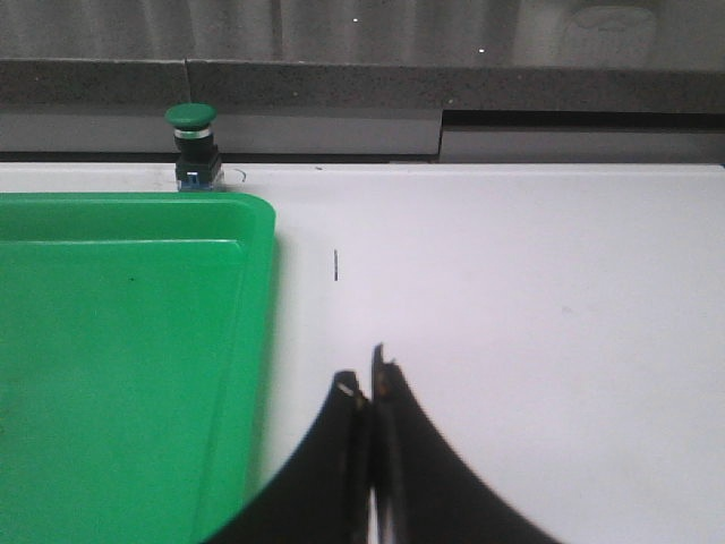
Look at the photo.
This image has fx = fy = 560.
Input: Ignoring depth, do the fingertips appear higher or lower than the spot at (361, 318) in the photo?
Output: In the photo, the fingertips appear lower than the spot at (361, 318).
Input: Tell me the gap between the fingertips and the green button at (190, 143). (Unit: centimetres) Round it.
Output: That's about 36 cm.
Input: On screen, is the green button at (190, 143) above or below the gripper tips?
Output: In the 2D image, the green button at (190, 143) is above the gripper tips.
